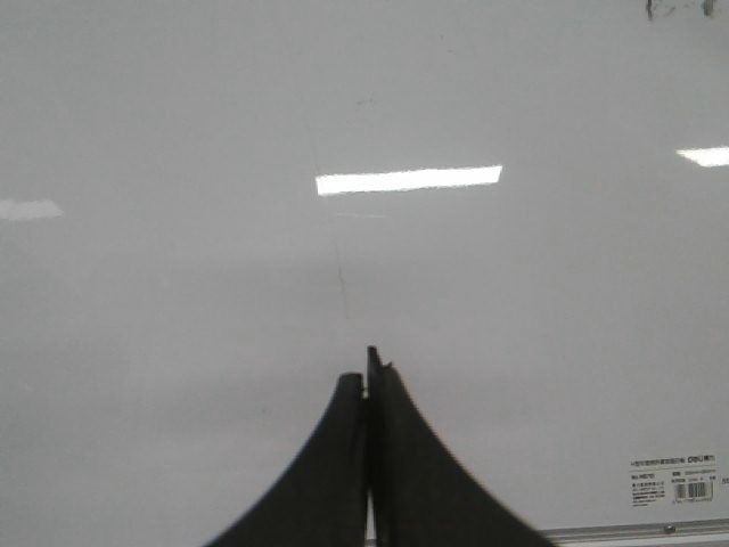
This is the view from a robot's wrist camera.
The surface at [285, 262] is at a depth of 31 centimetres.
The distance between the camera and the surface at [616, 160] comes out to 31 centimetres.
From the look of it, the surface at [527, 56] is 30 centimetres from the camera.
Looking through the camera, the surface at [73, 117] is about 31 centimetres away.
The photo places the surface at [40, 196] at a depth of 31 centimetres.
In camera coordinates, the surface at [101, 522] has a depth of 33 centimetres.
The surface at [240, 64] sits 31 centimetres from the camera.
